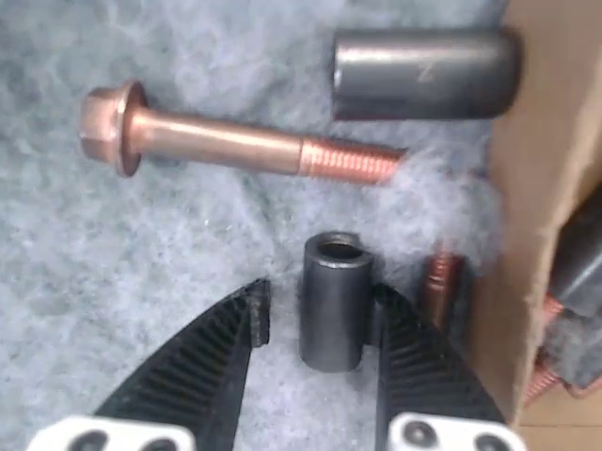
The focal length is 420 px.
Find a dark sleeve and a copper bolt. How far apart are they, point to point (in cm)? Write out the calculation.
Dark sleeve: at (334, 301), depth ~ 10.9 cm
Copper bolt: at (236, 141), depth ~ 9.7 cm
Offset in the image plane ~ 4.5 cm
Depth offset = 10.9 - 9.7 = 1.2 cm
Total distance = sqrt(offset in the image plane**2 + depth offset**2) = sqrt(4.5**2 + 1.2**2) = 4.7 cm
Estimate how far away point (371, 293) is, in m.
0.116
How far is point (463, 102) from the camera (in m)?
0.090
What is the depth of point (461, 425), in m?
0.075
